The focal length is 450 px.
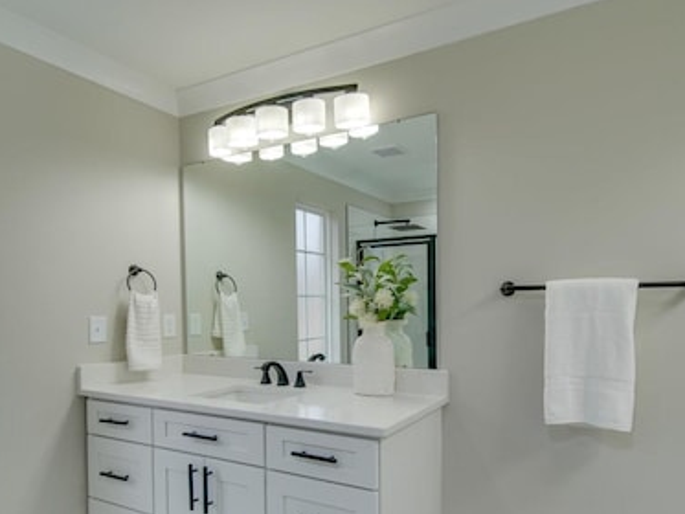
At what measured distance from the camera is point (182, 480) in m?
1.73

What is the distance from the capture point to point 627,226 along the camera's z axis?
1.46 metres

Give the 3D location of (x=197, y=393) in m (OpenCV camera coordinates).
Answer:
(-0.62, 0.62, 2.02)

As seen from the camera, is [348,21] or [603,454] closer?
[603,454]

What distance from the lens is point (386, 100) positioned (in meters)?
2.02

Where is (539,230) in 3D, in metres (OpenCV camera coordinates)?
(0.73, -0.09, 1.62)

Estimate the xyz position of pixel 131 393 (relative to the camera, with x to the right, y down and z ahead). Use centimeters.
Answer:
(-88, 60, 198)

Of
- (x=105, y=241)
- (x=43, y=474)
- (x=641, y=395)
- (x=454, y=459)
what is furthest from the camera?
(x=105, y=241)

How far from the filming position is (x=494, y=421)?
161 cm

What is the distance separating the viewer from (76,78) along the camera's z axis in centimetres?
230

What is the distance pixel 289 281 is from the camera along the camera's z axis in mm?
2248

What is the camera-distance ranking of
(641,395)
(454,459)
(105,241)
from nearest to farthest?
(641,395) < (454,459) < (105,241)

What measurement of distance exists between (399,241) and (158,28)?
134 centimetres

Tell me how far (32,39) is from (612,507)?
288cm

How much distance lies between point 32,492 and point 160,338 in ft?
2.69

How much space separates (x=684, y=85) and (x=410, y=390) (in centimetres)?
141

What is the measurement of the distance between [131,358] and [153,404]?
446mm

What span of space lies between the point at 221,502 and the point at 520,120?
1.79 m

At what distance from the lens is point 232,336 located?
8.01 ft

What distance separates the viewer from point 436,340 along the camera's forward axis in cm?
177

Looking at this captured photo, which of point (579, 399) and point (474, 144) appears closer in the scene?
point (579, 399)

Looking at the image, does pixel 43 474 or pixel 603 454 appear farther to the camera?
pixel 43 474

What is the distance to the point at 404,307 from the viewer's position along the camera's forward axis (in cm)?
178
